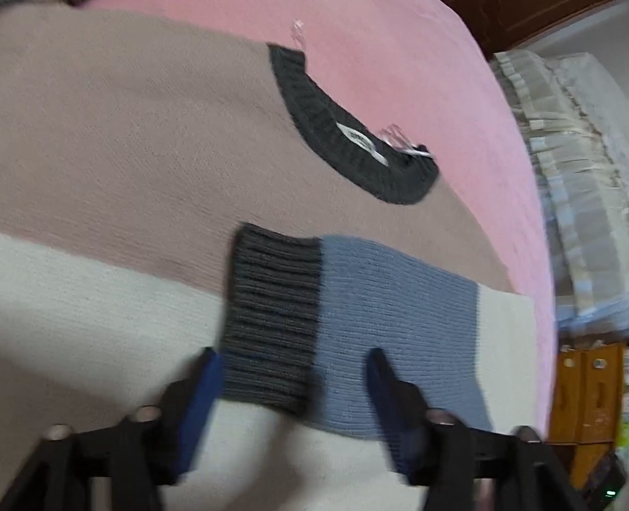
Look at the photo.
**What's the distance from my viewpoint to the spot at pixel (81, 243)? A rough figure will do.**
0.10 m

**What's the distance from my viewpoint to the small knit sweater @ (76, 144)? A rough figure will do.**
0.11 m

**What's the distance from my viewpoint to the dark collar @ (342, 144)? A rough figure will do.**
0.20 m

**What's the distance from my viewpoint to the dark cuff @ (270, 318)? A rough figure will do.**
0.14 m

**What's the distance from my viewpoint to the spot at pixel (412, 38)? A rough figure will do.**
0.41 m

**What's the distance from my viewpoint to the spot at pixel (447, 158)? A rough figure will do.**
0.31 m

